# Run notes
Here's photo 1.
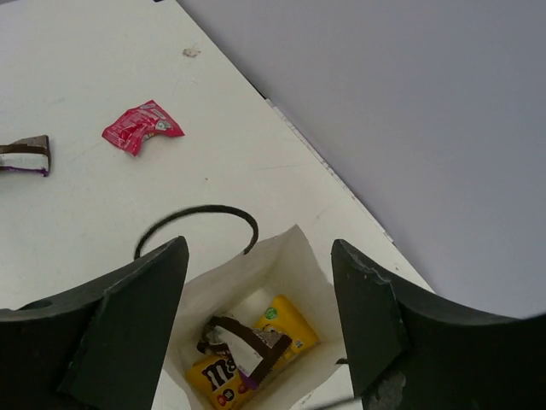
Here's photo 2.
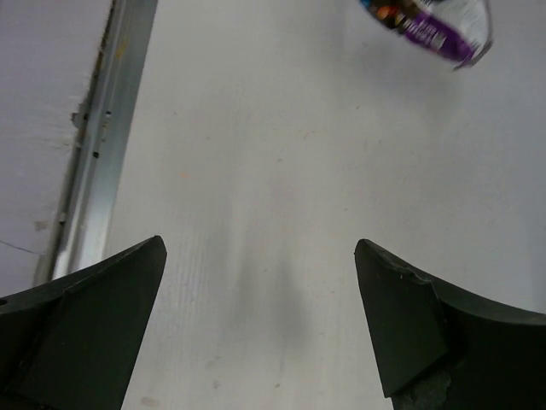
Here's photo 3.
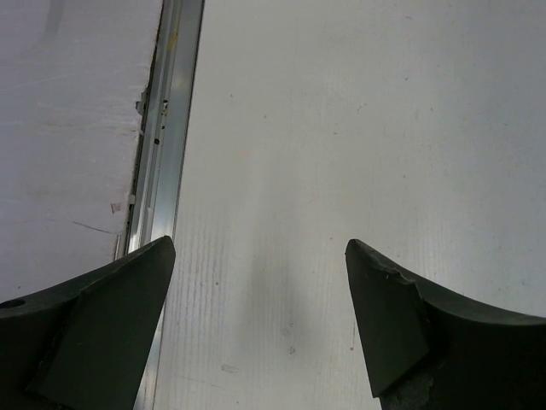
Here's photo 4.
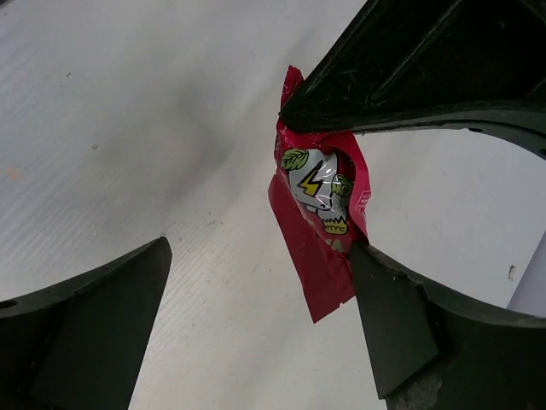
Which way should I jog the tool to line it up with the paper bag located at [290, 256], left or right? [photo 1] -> right
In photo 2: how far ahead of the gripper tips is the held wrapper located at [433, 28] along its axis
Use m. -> 0.163 meters
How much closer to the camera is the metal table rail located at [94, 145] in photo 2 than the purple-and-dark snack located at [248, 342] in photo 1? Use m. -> 0.065 meters
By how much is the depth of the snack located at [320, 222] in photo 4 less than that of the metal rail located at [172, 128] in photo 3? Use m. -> 0.171 meters
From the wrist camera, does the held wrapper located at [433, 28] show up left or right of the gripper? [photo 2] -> right
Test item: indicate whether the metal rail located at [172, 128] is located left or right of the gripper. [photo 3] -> left
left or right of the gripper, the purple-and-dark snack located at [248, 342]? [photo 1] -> left
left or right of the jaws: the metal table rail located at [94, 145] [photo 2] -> left
